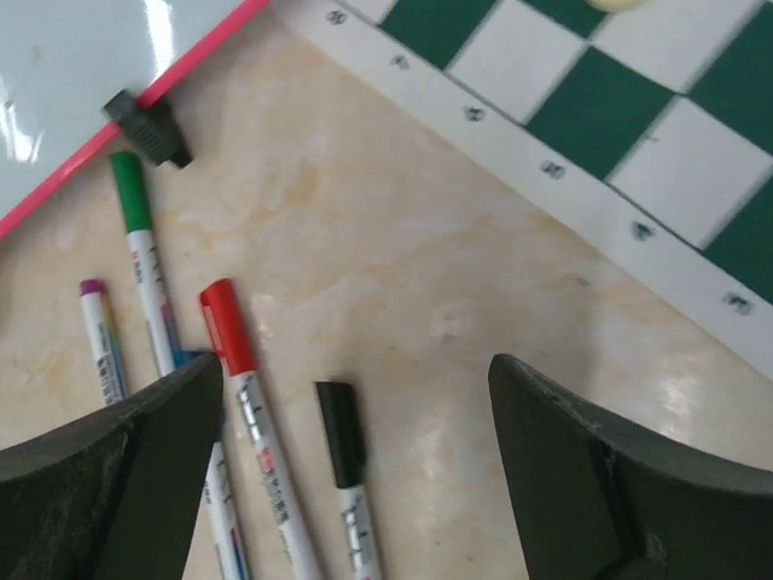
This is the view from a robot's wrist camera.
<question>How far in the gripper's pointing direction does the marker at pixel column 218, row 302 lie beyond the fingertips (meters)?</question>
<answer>0.058</answer>
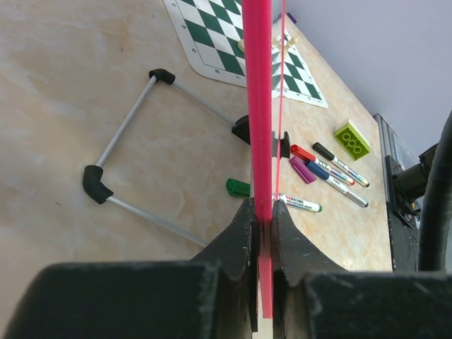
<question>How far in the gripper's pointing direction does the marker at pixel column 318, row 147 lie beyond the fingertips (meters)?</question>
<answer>0.239</answer>
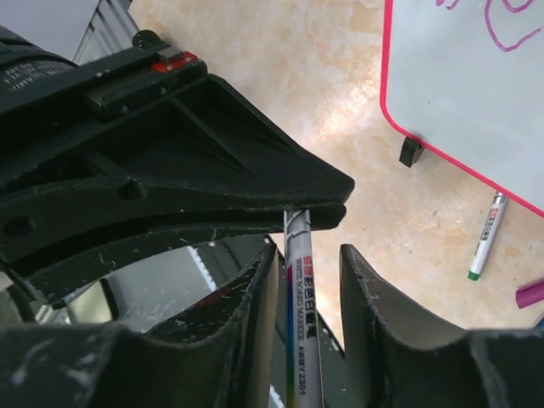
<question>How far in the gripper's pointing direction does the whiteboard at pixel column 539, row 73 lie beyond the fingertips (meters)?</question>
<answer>0.112</answer>
